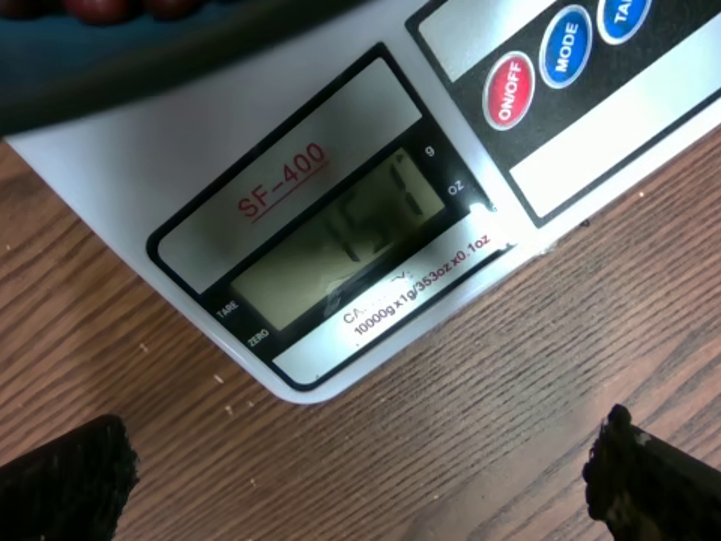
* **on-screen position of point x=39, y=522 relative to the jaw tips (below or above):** below
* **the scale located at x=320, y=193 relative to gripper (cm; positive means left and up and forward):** +1, +4, +3
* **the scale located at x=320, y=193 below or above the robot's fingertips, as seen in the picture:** above
